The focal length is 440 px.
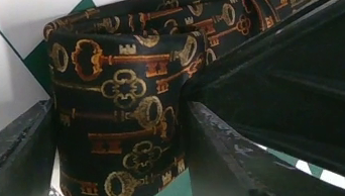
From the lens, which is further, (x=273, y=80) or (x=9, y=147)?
(x=273, y=80)

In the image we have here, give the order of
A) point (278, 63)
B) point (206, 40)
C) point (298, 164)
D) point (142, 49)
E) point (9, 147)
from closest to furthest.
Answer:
point (9, 147) < point (142, 49) < point (278, 63) < point (206, 40) < point (298, 164)

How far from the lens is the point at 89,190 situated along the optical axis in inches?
5.33

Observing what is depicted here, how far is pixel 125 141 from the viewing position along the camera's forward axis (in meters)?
0.13

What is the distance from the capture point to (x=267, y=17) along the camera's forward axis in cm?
22.4

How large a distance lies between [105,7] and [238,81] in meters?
0.06

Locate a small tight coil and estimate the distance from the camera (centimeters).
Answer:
(120, 113), 12.6 centimeters

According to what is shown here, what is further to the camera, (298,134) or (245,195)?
(298,134)

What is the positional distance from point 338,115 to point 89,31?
88 mm

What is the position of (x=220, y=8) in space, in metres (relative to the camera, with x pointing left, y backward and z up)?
(-0.022, -0.205, 0.042)

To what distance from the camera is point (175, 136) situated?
142mm

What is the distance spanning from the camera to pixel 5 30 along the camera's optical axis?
0.448ft

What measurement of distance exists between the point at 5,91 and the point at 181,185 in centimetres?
10.1

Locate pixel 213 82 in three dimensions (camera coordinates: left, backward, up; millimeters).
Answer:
(-13, -145, 5)

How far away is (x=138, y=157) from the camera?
13.3 cm

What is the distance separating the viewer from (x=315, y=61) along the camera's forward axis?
0.463ft

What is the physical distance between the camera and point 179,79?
13.4cm
